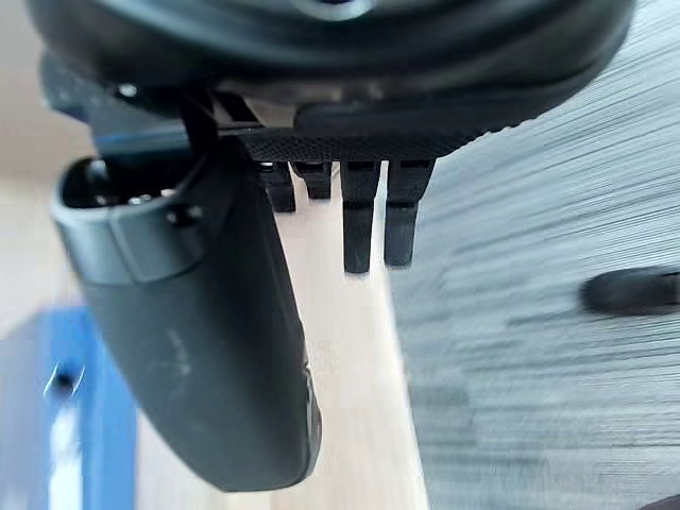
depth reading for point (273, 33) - 3.9 centimeters
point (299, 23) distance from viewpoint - 3.8 centimeters
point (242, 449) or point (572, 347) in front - Point (242, 449)
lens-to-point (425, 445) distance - 58.4 centimeters
